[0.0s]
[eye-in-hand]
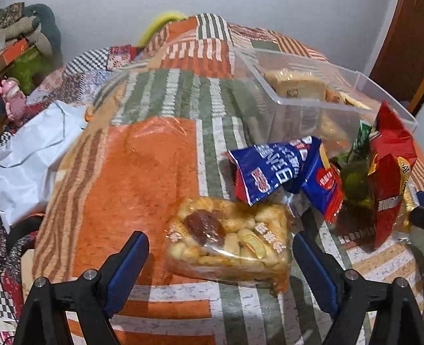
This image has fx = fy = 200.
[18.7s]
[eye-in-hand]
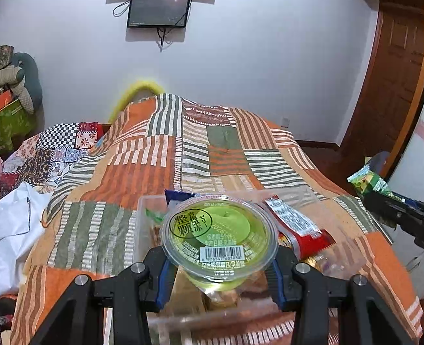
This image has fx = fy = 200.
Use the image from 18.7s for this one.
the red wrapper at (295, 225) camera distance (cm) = 20
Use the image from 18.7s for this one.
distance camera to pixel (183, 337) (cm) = 16
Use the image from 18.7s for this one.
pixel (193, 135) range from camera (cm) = 58
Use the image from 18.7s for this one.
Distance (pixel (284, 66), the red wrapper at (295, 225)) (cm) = 162
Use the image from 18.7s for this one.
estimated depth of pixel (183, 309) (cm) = 13
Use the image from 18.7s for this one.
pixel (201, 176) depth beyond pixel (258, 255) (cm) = 41
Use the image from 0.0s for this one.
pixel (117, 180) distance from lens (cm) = 18
